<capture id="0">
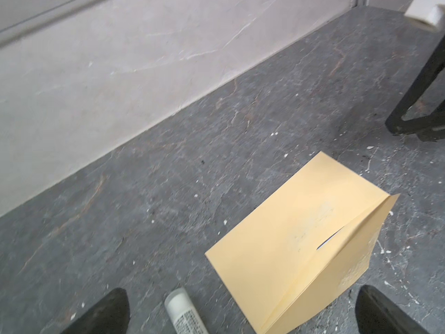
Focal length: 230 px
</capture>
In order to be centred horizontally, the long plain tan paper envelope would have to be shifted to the left.
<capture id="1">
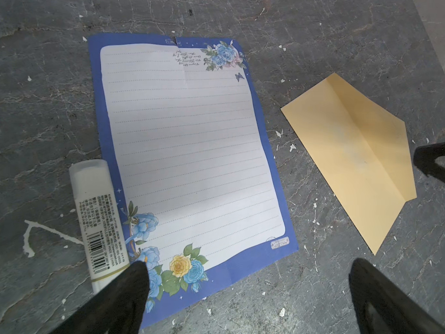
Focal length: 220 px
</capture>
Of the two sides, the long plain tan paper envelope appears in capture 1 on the right.
